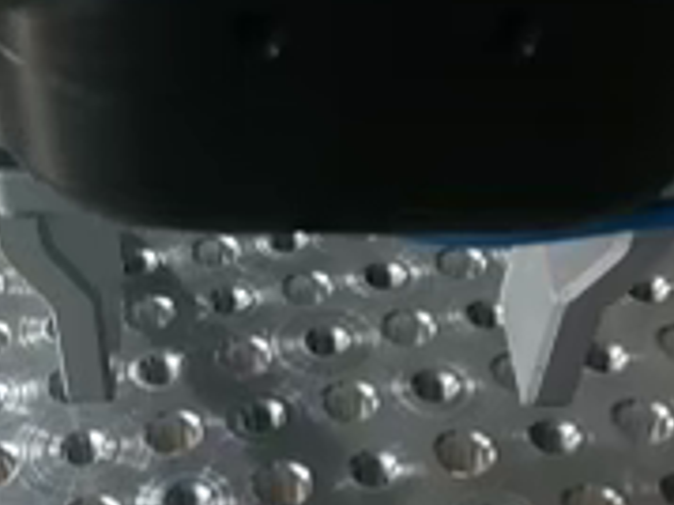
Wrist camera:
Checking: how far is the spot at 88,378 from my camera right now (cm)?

16.6 cm

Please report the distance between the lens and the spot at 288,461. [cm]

17.2 cm

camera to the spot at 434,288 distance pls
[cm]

20.3 cm

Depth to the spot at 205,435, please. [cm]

17.6 cm

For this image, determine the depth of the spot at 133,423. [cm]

17.7 cm

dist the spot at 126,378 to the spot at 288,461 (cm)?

3.2 cm

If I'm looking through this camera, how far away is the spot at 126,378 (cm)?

18.5 cm

